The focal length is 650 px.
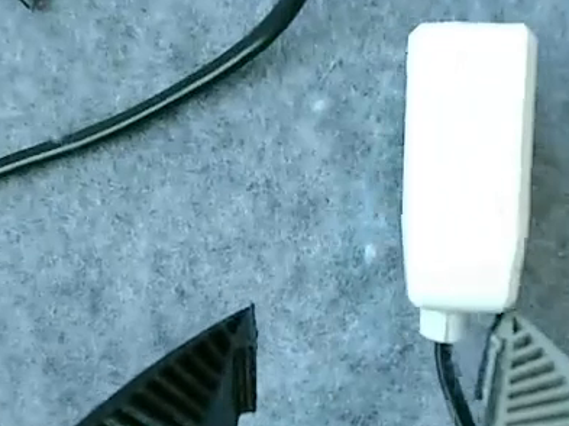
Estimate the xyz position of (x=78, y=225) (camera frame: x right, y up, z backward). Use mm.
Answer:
(-53, -3, -169)

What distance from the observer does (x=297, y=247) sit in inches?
6.03

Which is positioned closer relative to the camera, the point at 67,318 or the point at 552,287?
the point at 552,287

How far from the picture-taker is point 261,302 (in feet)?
0.52

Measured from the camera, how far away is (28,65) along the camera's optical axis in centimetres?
16.5

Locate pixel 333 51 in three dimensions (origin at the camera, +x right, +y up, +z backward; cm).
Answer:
(1.1, 3.5, -14.3)

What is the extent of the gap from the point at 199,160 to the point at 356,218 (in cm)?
4.0

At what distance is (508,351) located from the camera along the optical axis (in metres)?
0.11

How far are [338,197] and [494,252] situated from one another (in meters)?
0.04

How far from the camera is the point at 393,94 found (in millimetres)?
141

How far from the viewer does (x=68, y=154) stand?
16.6 cm

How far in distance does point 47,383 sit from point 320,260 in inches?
3.45

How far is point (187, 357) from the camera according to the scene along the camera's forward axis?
110 millimetres

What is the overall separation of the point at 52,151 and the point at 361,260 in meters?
0.08

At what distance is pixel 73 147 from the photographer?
0.538ft

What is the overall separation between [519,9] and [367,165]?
4.3 cm

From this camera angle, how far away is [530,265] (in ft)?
0.46

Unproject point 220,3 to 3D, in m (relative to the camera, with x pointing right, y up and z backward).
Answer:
(-0.014, 0.047, -0.148)

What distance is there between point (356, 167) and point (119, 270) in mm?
67
